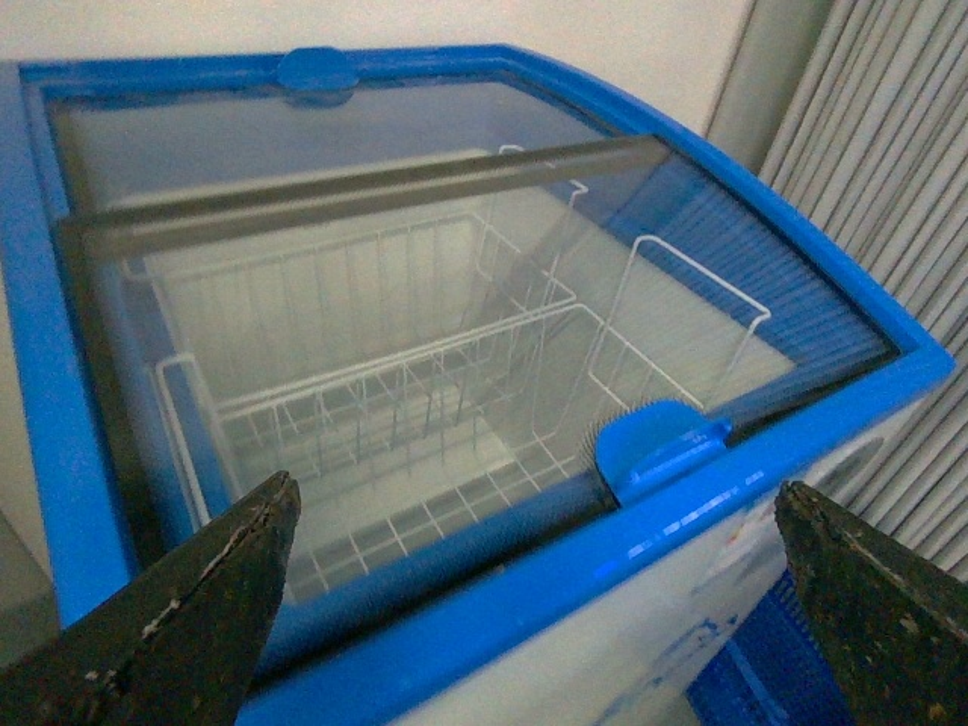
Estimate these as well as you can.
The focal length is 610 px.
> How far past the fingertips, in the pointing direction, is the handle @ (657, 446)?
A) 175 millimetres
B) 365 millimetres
A
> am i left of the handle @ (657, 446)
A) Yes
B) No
A
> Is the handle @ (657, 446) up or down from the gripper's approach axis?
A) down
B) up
A
